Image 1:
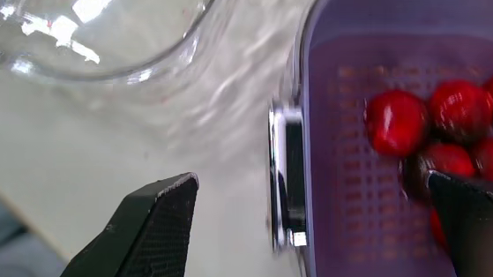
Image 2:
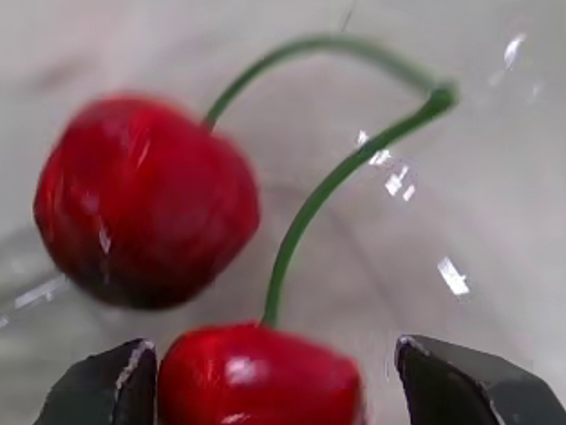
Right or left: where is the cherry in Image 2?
Left.
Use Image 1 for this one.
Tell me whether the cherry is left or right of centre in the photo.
Right.
